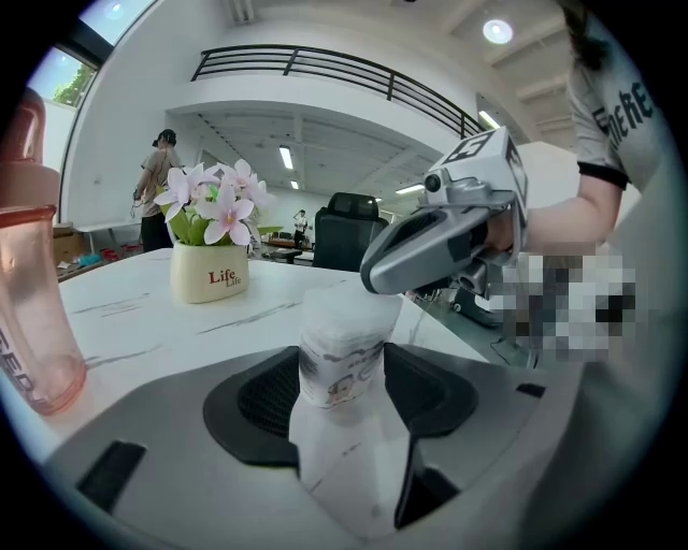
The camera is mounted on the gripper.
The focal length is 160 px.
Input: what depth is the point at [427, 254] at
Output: 9.3 centimetres
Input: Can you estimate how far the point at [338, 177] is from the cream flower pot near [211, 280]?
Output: 490.7 centimetres
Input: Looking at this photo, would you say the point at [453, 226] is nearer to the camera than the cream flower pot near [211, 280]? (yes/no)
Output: Yes
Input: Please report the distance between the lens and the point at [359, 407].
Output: 10.8 centimetres
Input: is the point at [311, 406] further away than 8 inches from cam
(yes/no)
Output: No
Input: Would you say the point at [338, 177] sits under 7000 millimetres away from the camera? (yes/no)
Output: Yes
